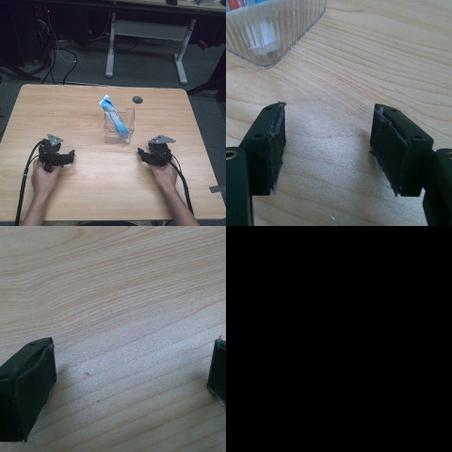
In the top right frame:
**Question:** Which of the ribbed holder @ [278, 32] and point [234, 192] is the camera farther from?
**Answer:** the ribbed holder @ [278, 32]

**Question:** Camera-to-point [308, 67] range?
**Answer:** The depth is 13.4 cm.

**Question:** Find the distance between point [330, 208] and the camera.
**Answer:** The camera is 9.3 cm from point [330, 208].

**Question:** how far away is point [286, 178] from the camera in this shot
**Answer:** Around 9.7 cm.

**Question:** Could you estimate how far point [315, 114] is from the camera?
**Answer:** That's 11.7 cm.

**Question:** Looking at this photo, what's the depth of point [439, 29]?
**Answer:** Its depth is about 16.7 cm.

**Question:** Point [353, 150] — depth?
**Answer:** It's roughly 10.9 cm from the lens.

